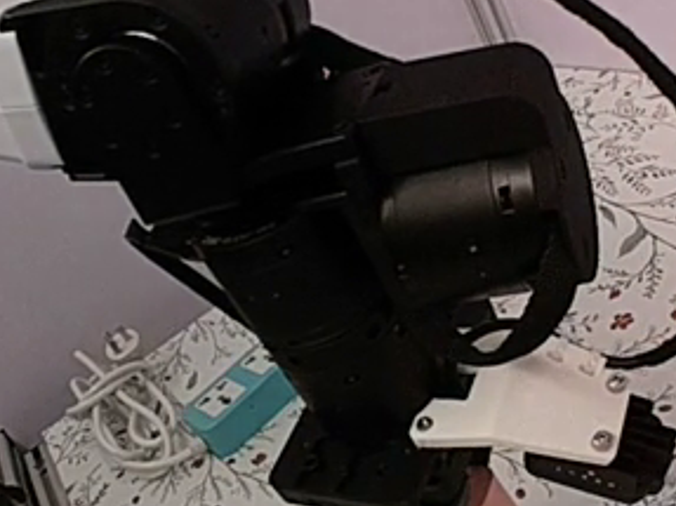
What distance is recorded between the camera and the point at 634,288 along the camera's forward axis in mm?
542

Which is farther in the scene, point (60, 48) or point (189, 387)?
point (189, 387)

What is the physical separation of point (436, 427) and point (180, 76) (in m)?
0.155

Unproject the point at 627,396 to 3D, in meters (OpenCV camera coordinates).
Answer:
(0.104, 0.051, 0.273)

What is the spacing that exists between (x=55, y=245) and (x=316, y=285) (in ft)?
1.897

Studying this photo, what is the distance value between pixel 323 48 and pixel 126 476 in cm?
47.2

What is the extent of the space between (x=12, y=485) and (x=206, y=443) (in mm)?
210

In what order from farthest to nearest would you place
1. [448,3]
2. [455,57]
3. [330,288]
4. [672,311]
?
[448,3]
[672,311]
[330,288]
[455,57]

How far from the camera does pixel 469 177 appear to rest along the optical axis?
8.35 inches

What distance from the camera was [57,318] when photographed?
0.777 metres

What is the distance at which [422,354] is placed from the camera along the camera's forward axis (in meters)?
0.284

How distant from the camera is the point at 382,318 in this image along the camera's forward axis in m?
0.264

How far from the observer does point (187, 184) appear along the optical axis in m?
0.222

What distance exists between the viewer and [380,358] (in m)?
0.271

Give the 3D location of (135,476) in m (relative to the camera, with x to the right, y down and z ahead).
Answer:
(-0.160, 0.181, 0.614)

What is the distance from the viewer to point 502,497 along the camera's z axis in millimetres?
357

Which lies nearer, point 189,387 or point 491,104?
point 491,104

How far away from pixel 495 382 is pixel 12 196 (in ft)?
1.917

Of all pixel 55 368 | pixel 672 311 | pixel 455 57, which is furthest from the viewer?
pixel 55 368

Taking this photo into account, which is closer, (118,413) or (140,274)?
(118,413)

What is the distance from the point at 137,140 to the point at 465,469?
0.566ft

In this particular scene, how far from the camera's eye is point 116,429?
2.227 feet

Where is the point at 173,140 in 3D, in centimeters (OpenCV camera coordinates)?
(-4.5, -3.1, 21.4)
